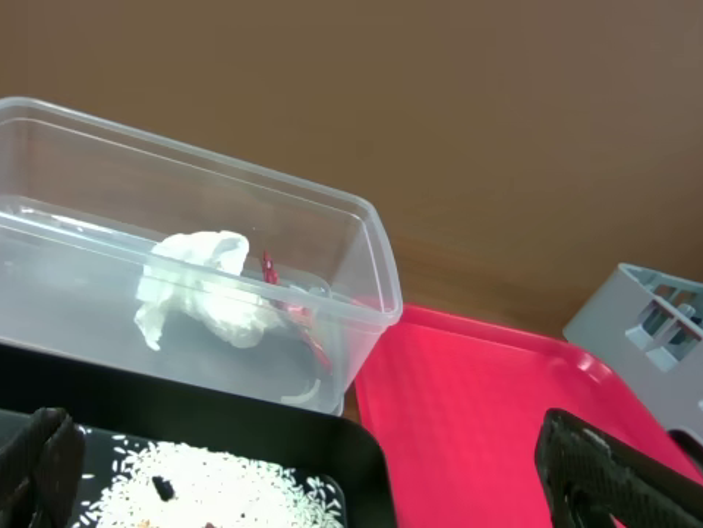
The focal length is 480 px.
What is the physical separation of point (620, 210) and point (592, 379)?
0.270 metres

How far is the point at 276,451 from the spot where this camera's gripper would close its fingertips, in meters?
0.208

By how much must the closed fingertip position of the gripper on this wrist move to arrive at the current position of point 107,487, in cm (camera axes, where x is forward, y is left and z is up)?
(14.0, 11.7, -8.2)

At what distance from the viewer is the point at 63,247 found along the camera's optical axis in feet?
0.783

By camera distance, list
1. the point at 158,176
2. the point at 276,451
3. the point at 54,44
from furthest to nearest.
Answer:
the point at 54,44
the point at 158,176
the point at 276,451

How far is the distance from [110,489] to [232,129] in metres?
0.425

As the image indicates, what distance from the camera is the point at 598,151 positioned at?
61.6cm

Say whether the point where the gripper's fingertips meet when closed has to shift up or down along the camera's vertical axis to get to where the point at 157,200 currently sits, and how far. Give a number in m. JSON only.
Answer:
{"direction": "up", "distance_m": 0.091}

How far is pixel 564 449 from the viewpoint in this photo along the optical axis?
0.290 ft

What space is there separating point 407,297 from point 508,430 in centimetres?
18.2

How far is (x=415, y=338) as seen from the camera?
18.16 inches

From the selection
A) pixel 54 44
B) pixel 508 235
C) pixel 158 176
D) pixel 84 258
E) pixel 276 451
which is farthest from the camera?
pixel 508 235

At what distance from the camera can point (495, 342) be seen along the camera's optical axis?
1.649 feet

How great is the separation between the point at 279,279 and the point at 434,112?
0.280 m

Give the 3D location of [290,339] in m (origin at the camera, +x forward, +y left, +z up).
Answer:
(0.283, 0.037, -0.045)

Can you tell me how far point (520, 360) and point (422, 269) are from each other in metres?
0.167

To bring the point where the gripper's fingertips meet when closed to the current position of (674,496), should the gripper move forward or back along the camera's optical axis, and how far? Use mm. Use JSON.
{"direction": "back", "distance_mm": 30}

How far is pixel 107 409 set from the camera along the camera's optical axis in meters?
0.258

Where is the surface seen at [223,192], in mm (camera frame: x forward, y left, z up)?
(412, 114, 63)

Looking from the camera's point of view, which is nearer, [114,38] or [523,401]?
[523,401]

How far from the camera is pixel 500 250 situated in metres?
0.675

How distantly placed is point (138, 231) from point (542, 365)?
417 mm

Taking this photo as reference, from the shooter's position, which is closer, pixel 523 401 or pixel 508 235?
pixel 523 401

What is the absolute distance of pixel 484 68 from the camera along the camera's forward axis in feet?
1.804

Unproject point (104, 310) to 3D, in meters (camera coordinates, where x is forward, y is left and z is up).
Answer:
(0.267, 0.145, -0.027)

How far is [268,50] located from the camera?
515mm

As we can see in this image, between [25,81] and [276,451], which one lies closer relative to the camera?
[276,451]
